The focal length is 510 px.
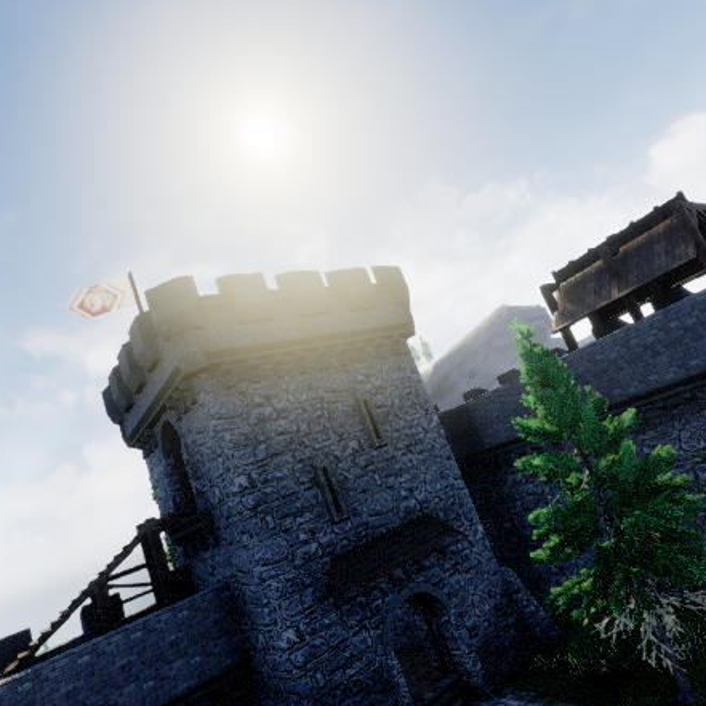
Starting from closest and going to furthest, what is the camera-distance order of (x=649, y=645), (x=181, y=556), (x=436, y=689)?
(x=649, y=645)
(x=436, y=689)
(x=181, y=556)

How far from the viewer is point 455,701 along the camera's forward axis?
1768cm

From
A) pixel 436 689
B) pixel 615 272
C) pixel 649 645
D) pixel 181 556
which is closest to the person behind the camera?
pixel 649 645

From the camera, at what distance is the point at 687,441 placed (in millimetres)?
18661

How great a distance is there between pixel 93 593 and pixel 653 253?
2395 centimetres

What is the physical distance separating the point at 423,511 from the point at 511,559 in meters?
8.27

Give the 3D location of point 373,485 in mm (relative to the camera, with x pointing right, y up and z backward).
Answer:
(779, -5102, -19411)

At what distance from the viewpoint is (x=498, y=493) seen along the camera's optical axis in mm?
25861

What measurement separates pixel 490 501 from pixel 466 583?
6795 millimetres

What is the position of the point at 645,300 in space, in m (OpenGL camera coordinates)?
(13.07, 2.32, -22.70)

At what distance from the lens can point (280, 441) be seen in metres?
18.2

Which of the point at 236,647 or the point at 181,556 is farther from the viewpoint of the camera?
the point at 181,556

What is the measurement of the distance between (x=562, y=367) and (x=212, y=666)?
48.7 ft

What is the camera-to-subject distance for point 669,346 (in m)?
18.3

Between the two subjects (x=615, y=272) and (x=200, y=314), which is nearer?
(x=200, y=314)

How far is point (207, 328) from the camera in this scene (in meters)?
17.9

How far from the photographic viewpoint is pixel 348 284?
2156 centimetres

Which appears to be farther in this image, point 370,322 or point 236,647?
point 370,322

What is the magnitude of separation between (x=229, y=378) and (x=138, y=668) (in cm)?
948

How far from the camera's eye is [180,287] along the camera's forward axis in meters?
17.4

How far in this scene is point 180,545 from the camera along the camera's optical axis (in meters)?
21.4

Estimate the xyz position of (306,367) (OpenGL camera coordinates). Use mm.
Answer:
(-1804, -594, -19797)

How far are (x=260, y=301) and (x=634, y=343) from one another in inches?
558
